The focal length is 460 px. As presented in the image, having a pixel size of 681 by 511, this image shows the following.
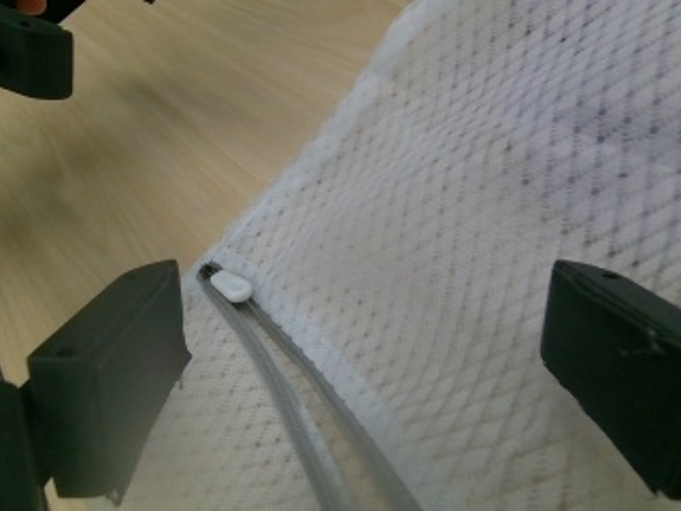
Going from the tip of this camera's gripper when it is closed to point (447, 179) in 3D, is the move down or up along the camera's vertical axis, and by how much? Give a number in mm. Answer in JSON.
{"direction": "up", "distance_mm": 34}

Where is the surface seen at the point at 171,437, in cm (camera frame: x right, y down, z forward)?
(-6.2, 6.7, 16.6)

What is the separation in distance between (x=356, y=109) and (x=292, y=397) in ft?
0.39

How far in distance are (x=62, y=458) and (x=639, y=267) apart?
14.3 cm

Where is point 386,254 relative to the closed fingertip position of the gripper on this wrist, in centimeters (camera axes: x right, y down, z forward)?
(1.3, -0.7, 5.9)

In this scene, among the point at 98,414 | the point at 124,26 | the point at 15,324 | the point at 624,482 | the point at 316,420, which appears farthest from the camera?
the point at 124,26

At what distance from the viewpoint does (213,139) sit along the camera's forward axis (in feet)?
0.77

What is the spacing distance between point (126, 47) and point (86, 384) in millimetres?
312

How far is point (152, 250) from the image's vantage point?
0.21 m

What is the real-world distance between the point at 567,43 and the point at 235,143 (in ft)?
0.48

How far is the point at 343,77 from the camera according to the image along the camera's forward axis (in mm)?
224

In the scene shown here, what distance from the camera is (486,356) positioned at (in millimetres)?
140

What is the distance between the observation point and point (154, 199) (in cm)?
22.9

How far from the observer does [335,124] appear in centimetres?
20.2

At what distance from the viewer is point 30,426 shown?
2.42 inches

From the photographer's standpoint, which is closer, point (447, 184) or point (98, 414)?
point (98, 414)

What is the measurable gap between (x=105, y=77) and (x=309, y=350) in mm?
248

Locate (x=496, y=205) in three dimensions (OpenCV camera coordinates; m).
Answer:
(0.053, -0.017, 0.160)

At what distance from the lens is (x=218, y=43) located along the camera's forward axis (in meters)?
0.27

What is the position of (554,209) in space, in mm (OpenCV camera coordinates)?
(68, -15, 151)

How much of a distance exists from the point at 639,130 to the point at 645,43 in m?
0.03

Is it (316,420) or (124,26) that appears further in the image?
(124,26)

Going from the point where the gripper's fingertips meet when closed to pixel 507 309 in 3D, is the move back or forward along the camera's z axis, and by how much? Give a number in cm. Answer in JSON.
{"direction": "forward", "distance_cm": 3.1}

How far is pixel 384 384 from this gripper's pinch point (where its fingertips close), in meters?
0.05

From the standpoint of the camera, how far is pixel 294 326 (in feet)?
0.57

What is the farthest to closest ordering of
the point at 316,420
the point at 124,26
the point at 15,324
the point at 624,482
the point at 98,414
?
1. the point at 124,26
2. the point at 15,324
3. the point at 316,420
4. the point at 624,482
5. the point at 98,414

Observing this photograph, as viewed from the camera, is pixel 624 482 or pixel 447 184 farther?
pixel 447 184
